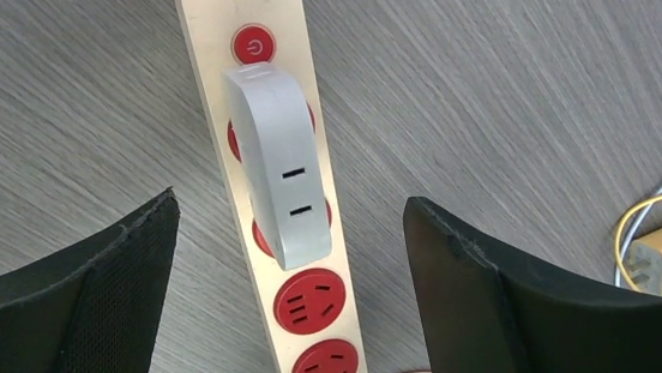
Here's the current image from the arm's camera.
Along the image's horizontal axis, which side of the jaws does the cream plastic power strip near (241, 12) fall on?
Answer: left
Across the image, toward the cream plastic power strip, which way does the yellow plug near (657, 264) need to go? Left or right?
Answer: left
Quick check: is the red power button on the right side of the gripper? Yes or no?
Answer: no
